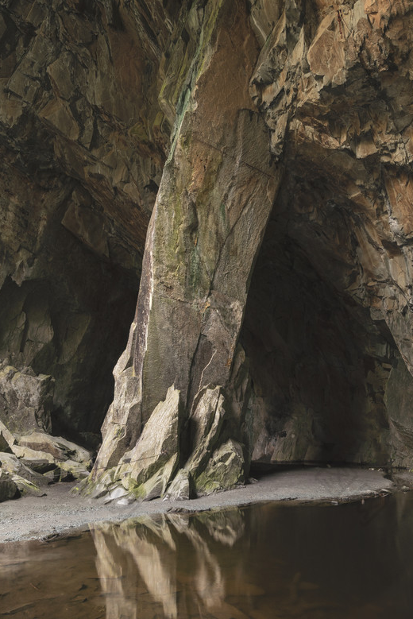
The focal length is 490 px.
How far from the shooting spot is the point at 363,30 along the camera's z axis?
9606 mm

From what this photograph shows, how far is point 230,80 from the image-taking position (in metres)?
13.2

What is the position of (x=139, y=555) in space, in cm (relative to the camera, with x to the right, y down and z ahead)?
(-76, 279, 542)

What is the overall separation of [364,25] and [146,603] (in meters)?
10.2

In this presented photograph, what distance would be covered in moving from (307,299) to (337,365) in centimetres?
355

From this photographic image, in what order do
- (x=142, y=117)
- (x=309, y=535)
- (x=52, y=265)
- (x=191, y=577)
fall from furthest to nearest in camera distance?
(x=52, y=265) > (x=142, y=117) > (x=309, y=535) > (x=191, y=577)

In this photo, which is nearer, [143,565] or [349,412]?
[143,565]

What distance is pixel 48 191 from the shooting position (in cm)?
1997

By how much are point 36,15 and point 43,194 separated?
6.27 m

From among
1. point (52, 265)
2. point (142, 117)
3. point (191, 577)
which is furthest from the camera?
point (52, 265)

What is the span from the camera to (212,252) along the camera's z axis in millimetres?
13520

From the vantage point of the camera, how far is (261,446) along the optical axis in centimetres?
2575

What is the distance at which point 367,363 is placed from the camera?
21161 millimetres

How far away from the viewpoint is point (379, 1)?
902 centimetres

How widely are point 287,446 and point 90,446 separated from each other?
9.56 metres

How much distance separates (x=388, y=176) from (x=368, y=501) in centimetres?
774

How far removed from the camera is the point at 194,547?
224 inches

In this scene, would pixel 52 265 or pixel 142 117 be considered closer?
pixel 142 117

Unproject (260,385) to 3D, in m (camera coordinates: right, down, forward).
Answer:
(2.88, 4.08, 26.01)

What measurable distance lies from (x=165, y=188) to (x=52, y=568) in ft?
34.4

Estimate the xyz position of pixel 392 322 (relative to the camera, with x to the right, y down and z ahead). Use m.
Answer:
(5.95, 0.42, 15.87)

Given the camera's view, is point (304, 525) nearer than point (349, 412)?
Yes

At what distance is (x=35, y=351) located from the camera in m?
20.3
